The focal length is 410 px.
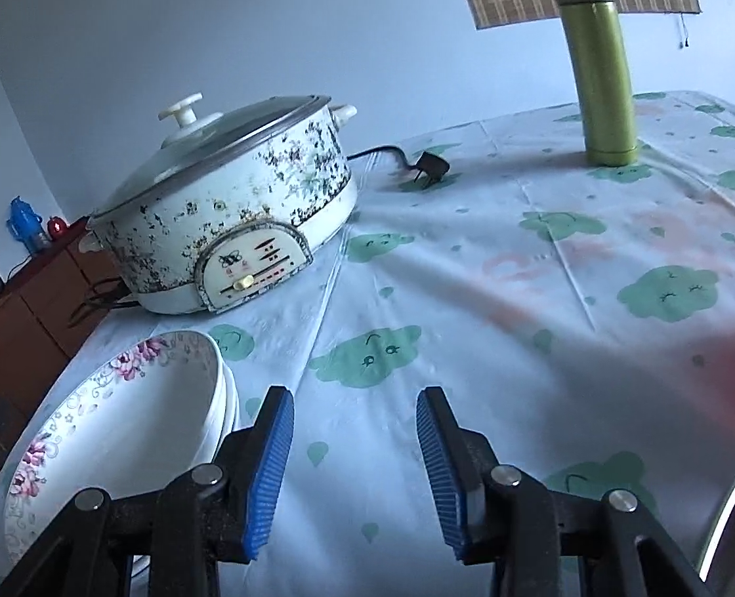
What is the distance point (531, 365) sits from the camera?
0.615ft

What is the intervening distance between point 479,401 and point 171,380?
0.600ft

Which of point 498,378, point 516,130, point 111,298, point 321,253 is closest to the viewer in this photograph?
point 498,378

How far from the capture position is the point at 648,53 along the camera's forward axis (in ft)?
3.990

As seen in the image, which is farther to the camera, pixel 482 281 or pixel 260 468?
pixel 482 281

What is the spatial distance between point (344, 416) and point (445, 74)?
5.358ft

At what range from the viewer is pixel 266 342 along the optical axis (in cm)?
27.6

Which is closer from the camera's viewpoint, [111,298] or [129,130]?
[111,298]

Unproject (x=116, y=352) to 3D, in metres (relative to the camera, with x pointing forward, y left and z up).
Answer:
(0.340, 0.247, -0.054)

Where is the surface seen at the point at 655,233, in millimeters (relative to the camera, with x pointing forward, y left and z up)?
(230, -205, 45)

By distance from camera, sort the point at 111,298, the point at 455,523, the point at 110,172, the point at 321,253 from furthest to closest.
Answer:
the point at 110,172 → the point at 111,298 → the point at 321,253 → the point at 455,523

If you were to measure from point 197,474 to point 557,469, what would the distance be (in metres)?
0.133

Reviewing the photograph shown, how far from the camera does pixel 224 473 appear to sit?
0.077m

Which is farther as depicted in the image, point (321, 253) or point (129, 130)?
point (129, 130)

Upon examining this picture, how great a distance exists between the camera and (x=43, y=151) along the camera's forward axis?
178.0 centimetres

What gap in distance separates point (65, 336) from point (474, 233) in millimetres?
2050

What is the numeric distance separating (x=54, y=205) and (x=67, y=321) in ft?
3.106

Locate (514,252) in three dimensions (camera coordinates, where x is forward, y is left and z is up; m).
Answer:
(0.267, -0.102, 0.031)

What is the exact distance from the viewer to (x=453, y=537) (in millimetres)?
71

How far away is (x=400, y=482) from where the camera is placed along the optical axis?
159mm

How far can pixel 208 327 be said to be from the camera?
32.1 centimetres

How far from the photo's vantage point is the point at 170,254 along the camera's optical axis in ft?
0.969

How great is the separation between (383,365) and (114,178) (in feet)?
7.523
